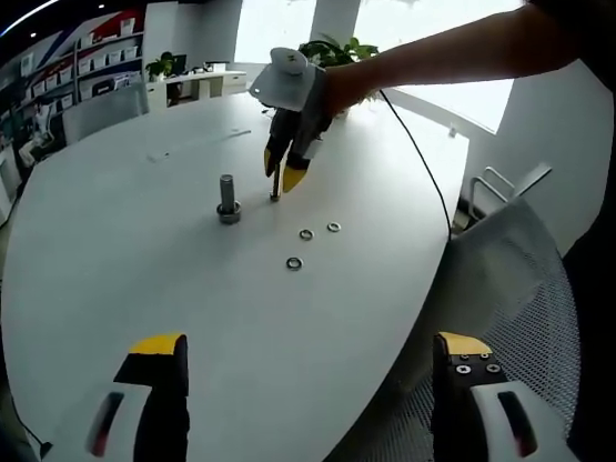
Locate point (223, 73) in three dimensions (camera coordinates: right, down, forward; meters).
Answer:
(-1.050, -1.991, 2.348)

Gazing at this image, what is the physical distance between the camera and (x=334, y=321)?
0.743ft

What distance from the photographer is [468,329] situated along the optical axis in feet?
0.707

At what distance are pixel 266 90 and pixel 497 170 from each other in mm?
2336

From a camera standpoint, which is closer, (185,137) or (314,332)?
(314,332)

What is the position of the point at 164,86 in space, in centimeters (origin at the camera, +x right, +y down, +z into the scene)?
(-147.5, -152.2, 176.6)

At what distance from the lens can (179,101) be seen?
220.3 centimetres

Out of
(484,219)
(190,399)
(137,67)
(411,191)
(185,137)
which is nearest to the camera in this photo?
(190,399)

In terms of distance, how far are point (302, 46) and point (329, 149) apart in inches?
21.06

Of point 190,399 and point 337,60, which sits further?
point 337,60

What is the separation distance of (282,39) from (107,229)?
130.26 inches

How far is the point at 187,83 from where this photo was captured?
2164 millimetres

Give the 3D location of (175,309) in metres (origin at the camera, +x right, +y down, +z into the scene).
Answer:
(-0.135, 0.080, 0.204)

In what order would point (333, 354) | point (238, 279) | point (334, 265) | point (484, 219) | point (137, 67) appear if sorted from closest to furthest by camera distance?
point (333, 354) < point (238, 279) < point (334, 265) < point (484, 219) < point (137, 67)

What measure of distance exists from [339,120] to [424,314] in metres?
0.819

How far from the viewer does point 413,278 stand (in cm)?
28.6

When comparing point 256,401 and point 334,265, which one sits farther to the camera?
point 334,265

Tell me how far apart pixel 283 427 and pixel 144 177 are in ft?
1.549

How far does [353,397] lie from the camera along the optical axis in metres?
0.167

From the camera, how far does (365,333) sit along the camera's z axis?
21.9cm

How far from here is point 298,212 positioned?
0.355m

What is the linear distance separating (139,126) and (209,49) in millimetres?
3862

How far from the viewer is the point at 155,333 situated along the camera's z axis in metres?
0.179
